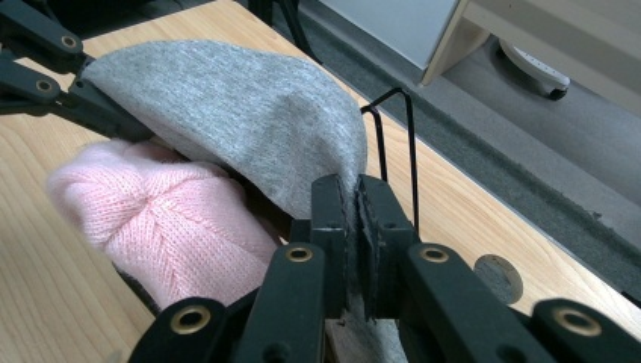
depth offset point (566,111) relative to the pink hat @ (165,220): 136 centimeters
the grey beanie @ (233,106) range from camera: 11 centimeters
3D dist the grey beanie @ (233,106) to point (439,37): 135 centimeters
